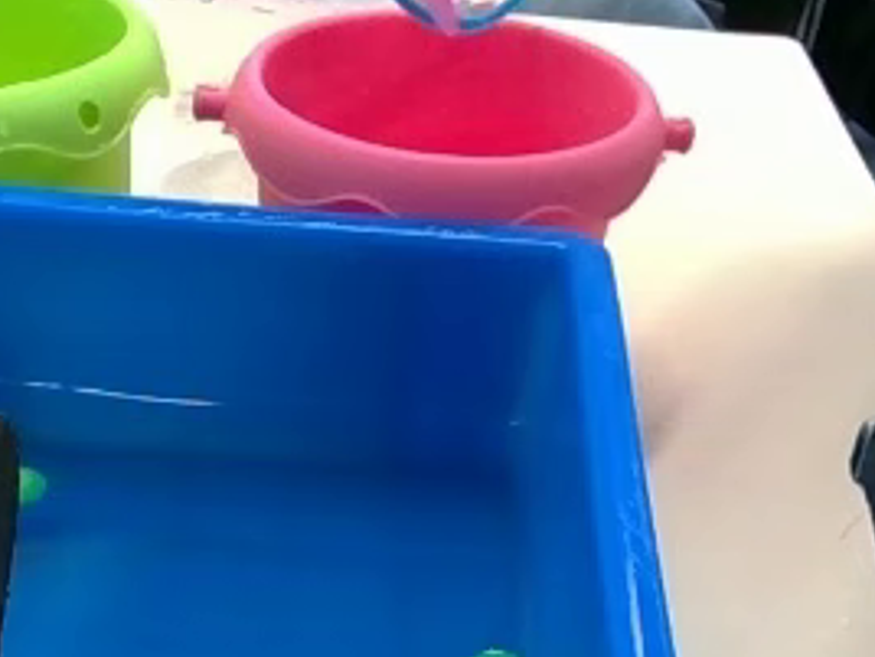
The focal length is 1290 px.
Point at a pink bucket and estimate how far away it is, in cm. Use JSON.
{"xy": [386, 116], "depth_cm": 39.1}
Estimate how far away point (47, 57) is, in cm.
39.9
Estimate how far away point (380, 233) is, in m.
0.300
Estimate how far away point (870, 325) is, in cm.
44.0
